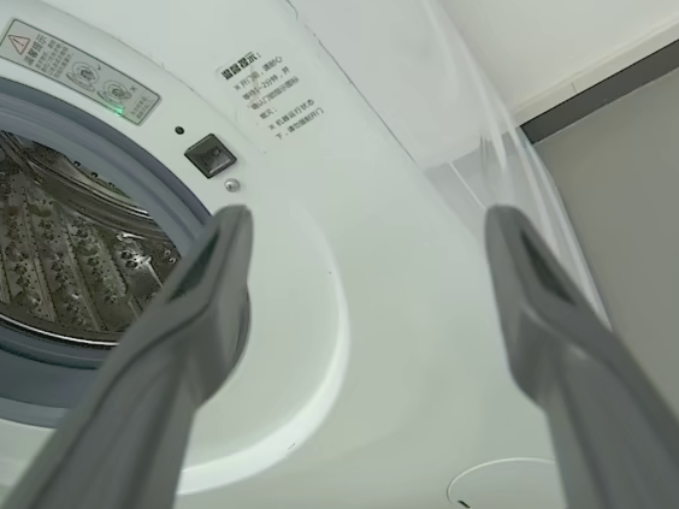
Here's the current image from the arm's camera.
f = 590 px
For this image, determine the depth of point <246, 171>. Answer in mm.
The camera is 348 mm from point <246, 171>.
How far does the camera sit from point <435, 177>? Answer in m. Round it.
Maybe 0.33 m.
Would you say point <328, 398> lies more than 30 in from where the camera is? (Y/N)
N
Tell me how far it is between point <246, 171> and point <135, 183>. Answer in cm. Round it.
Straight line: 7 cm.
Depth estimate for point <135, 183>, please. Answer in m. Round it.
Estimated at 0.36 m.
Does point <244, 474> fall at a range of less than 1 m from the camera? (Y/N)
Y
